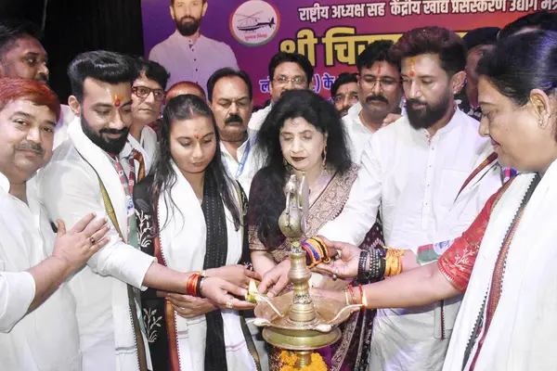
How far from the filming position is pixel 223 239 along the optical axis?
3.00 meters

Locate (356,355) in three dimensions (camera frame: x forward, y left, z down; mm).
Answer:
(3256, -416, 915)

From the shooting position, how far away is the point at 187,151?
300 centimetres

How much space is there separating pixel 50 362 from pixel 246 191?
1344mm

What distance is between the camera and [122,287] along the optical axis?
292 cm

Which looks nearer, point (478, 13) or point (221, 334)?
point (221, 334)

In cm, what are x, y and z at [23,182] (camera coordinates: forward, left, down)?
(256, 108, -1)

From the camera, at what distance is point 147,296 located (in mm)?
2969

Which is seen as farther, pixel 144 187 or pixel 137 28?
pixel 137 28

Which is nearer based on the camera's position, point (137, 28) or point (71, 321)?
point (71, 321)

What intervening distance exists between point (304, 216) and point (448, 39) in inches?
71.5

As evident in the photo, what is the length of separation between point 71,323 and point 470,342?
1643 mm

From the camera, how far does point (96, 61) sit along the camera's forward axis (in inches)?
118

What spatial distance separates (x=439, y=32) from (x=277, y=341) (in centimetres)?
215

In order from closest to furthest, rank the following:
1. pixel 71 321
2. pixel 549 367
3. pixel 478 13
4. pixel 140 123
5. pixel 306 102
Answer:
pixel 549 367 < pixel 71 321 < pixel 306 102 < pixel 140 123 < pixel 478 13

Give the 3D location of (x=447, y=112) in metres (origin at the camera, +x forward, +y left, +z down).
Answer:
(3.40, -0.95, -0.41)

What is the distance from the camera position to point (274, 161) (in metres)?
3.34

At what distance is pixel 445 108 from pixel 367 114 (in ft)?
3.51

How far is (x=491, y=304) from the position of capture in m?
2.04

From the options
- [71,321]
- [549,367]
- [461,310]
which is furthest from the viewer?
[71,321]

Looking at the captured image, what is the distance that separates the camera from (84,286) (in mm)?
2826

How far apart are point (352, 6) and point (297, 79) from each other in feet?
7.34

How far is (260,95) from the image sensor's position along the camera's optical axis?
6957mm
